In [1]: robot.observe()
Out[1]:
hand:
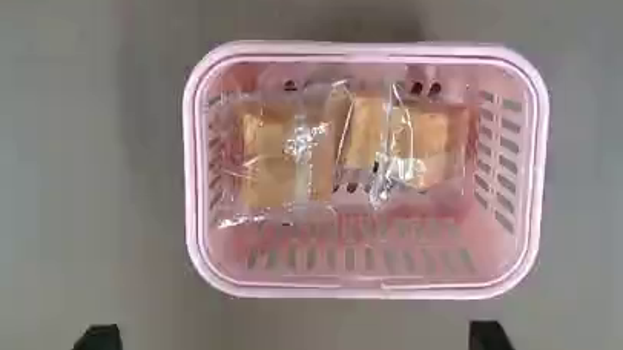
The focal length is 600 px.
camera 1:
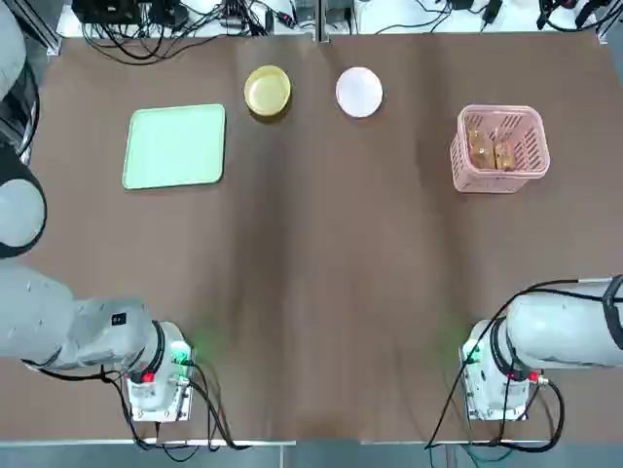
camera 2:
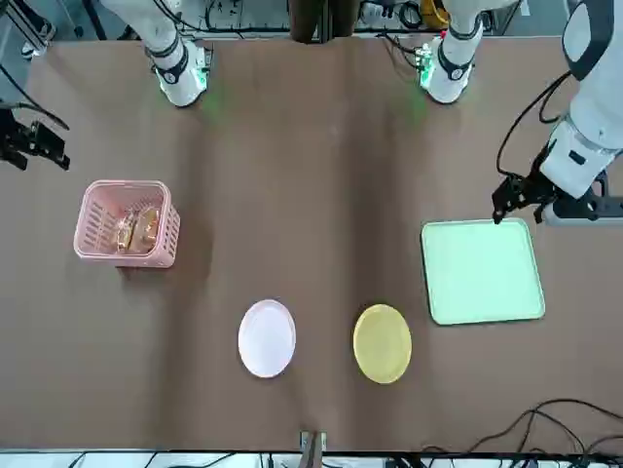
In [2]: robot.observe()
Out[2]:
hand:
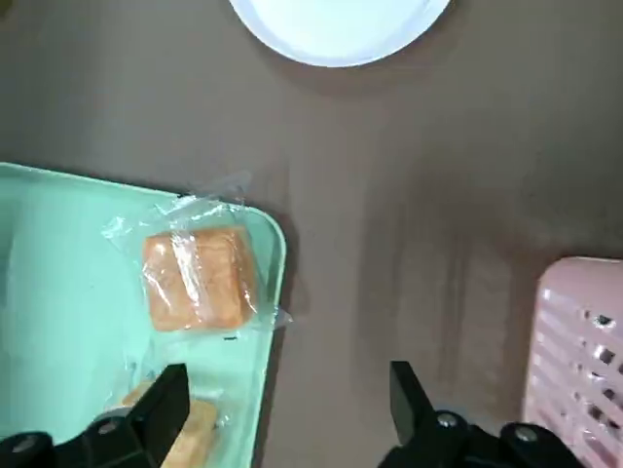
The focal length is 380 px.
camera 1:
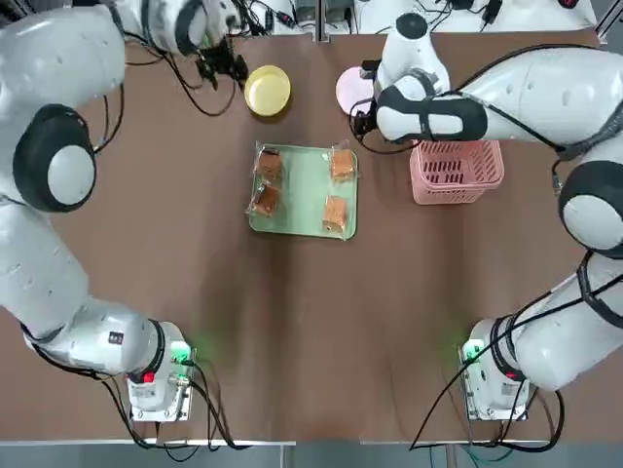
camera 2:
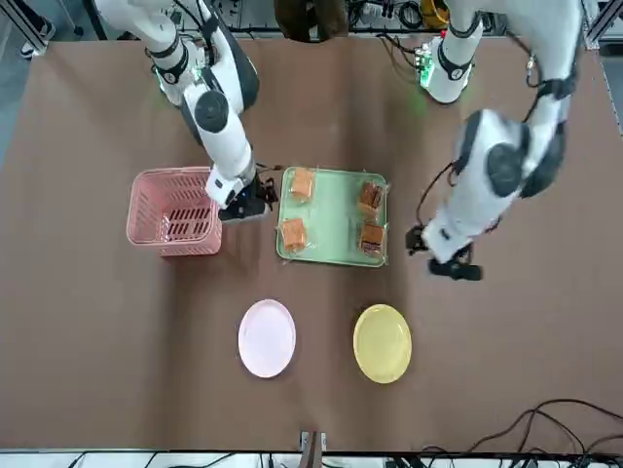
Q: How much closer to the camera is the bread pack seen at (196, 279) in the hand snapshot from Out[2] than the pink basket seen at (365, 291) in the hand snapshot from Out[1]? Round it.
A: 7 inches.
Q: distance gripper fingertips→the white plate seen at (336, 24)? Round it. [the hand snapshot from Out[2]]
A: About 10 inches.
